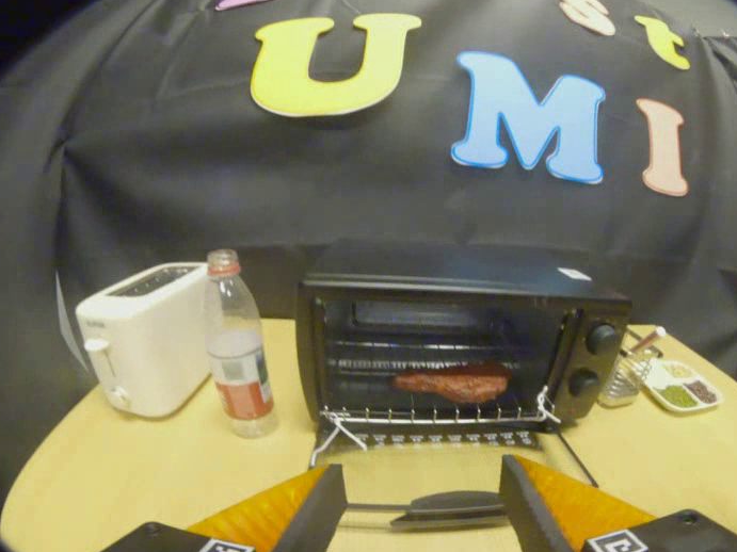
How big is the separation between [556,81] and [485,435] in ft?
2.625

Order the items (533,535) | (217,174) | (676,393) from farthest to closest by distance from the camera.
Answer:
(217,174) → (676,393) → (533,535)

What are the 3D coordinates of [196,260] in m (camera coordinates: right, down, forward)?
(-0.364, -0.046, 0.659)

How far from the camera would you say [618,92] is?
0.551m

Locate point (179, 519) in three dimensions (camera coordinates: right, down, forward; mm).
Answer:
(-200, 256, 211)

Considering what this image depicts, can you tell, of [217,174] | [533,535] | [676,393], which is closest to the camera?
[533,535]

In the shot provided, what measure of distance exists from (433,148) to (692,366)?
2.407 ft

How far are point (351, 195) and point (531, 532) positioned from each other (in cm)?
62.8

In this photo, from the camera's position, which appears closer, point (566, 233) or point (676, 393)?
point (676, 393)

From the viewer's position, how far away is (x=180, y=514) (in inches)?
8.63

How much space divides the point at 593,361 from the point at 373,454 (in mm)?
276

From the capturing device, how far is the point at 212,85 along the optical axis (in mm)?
569

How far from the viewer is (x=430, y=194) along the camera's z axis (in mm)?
633

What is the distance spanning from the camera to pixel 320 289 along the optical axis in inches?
12.49

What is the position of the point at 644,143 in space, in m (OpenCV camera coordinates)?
(0.653, -0.409, 0.575)

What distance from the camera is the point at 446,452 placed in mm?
324

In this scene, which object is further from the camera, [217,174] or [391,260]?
[217,174]

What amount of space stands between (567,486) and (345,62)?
2.554 ft

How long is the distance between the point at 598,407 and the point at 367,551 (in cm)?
38.4

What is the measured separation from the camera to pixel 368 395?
1.194 feet

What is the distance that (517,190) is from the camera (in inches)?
24.57

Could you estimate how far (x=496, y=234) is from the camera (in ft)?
2.124

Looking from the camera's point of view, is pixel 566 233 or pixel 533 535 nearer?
pixel 533 535
